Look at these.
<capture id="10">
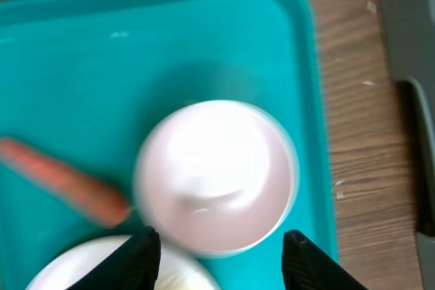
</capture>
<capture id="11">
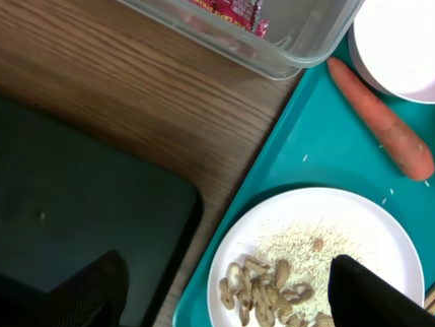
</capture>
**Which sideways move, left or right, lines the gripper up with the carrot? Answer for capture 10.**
left

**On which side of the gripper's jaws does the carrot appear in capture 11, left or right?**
right

